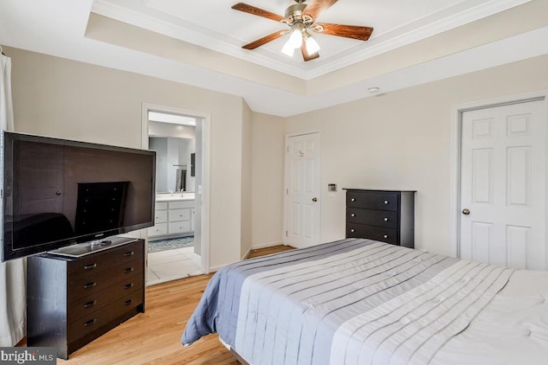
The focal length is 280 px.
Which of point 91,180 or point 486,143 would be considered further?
point 486,143

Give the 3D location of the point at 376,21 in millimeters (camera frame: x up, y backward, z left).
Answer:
(1482, -2546, -936)

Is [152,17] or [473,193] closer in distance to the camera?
[152,17]

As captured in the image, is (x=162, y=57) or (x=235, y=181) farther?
(x=235, y=181)

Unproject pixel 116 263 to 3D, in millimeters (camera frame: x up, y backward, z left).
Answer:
(-694, -2377, 1352)

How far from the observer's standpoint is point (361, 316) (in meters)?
1.22

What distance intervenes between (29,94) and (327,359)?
318cm

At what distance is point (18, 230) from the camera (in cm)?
178

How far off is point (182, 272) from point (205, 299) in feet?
6.69

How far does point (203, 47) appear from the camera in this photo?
292cm

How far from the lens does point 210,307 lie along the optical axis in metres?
1.84

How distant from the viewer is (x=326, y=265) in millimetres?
1876

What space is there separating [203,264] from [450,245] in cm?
295

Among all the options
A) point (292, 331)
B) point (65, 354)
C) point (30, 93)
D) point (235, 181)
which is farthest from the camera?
point (235, 181)

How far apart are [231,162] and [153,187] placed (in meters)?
1.20

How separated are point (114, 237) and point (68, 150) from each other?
984 mm

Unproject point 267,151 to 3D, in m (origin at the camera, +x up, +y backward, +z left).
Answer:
(0.55, -4.92, 0.11)

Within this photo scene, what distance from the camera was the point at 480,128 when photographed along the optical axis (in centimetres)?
294

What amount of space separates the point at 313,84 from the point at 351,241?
7.43 feet

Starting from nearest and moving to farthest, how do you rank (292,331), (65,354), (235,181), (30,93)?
(292,331)
(65,354)
(30,93)
(235,181)

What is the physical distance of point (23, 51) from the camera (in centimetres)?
249

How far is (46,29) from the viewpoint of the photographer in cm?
218

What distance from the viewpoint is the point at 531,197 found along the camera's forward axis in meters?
2.63
